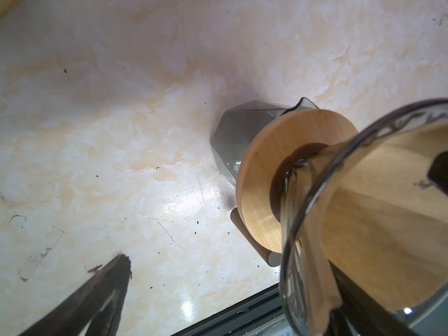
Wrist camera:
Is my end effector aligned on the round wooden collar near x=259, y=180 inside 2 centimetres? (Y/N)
N

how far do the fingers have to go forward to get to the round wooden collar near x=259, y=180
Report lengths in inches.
Estimated 1.6 inches.

